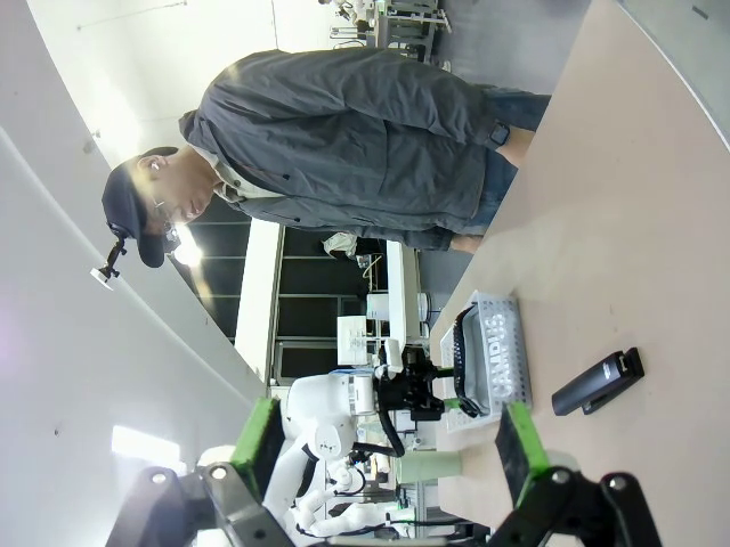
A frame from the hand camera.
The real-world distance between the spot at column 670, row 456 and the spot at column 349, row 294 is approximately 548.8 cm.
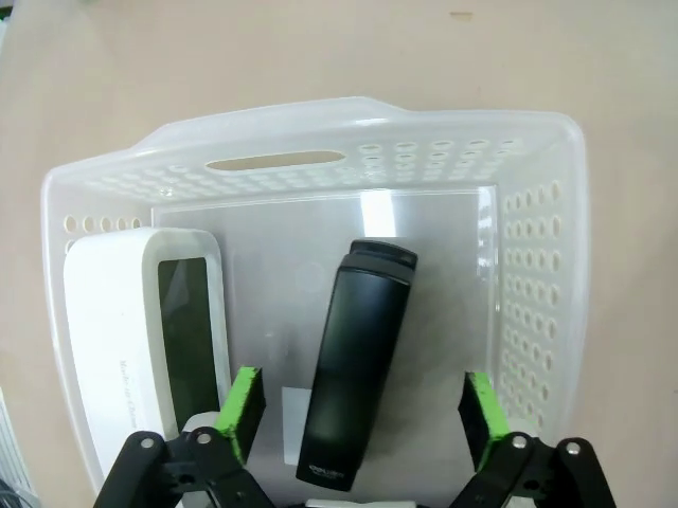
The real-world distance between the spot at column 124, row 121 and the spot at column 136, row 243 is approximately 12.8 cm.
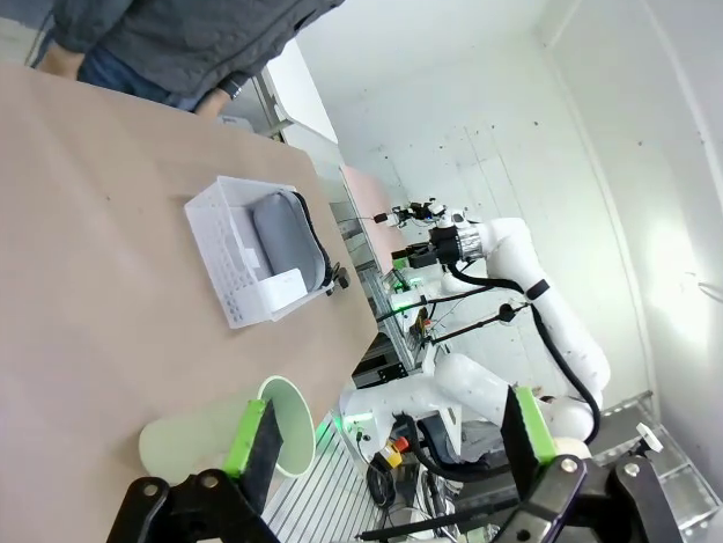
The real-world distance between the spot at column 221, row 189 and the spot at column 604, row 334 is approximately 346.5 cm.
